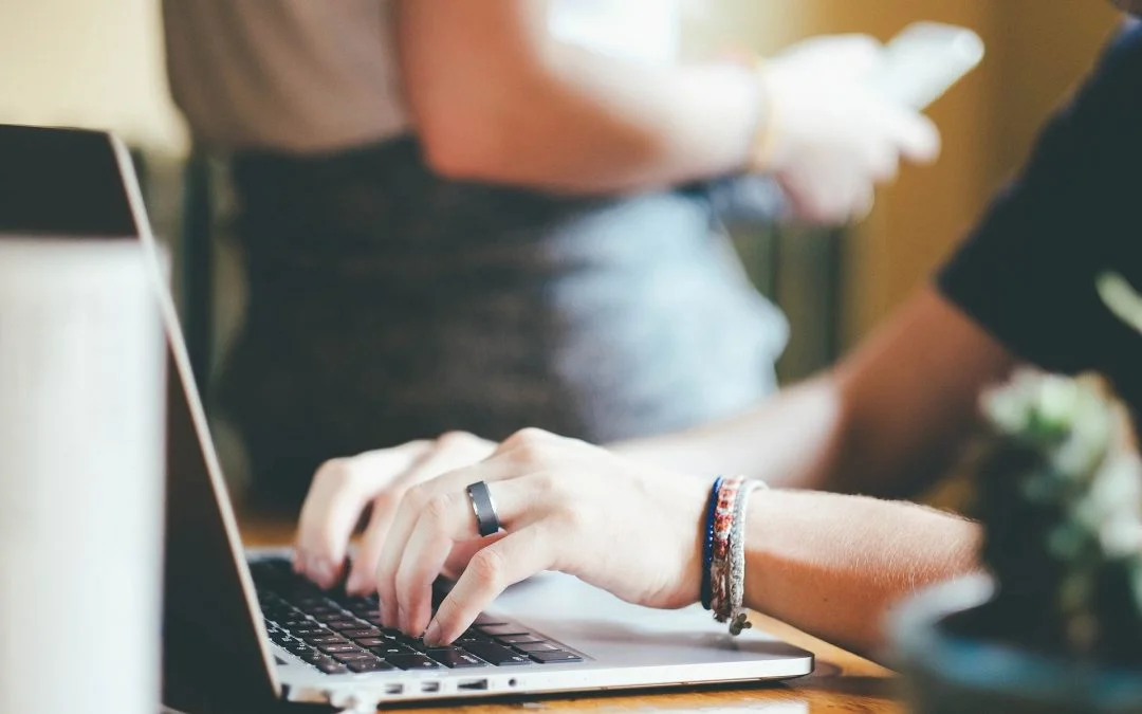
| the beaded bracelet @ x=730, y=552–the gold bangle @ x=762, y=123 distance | 48cm. |
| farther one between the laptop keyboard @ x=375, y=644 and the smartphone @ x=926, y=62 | The smartphone. |
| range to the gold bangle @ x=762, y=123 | 126cm. |
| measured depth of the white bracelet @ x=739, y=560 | 83cm. |
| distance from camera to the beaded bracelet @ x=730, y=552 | 83cm. |
